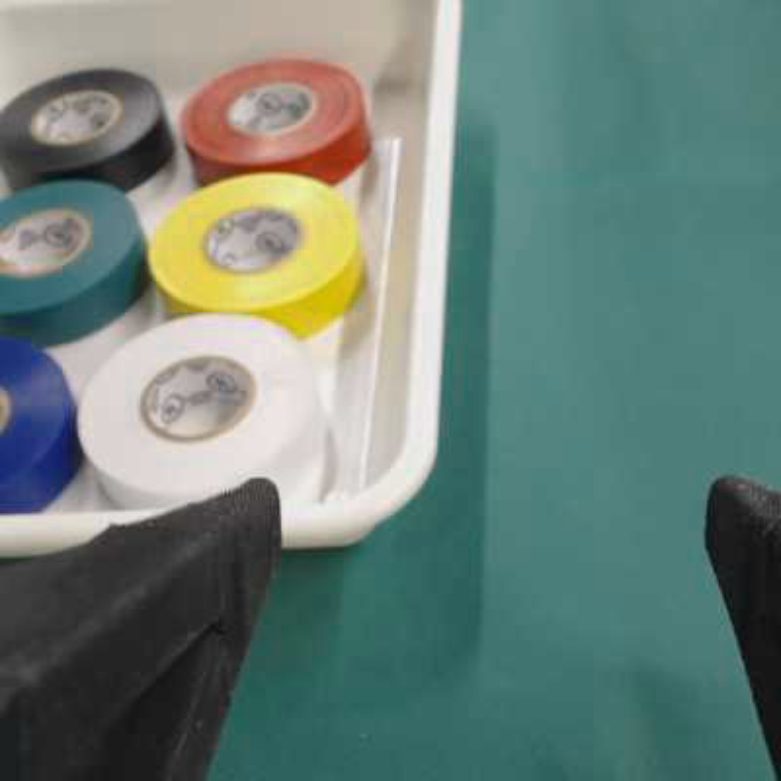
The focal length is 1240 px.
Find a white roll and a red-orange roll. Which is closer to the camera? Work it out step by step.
White roll: at (205, 405), depth ≈ 40.9 cm
Red-orange roll: at (284, 116), depth ≈ 48.4 cm
Depths: 40.9 < 48.4
Closer to the camera: white roll
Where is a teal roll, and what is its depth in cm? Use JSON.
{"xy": [49, 264], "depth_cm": 43.9}
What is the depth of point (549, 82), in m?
0.520
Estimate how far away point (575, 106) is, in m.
0.507
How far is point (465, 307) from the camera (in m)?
0.433
